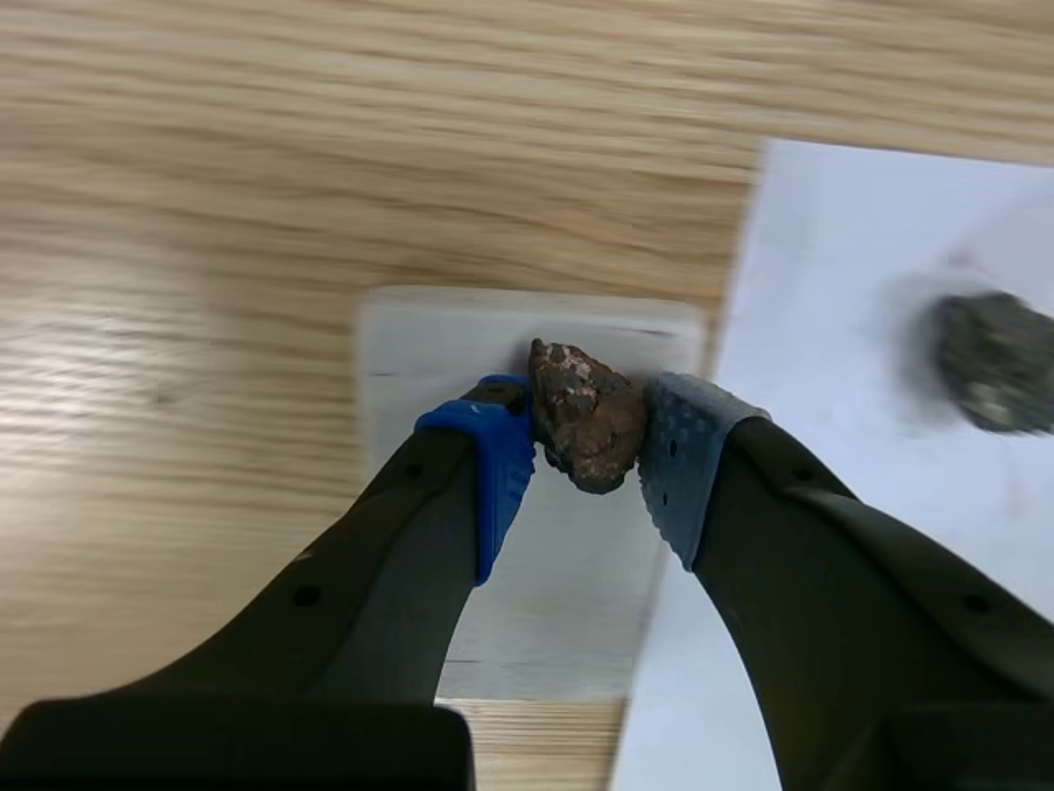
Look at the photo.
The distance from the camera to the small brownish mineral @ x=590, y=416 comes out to 0.126 meters.
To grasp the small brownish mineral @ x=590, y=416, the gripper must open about 0.023 meters.
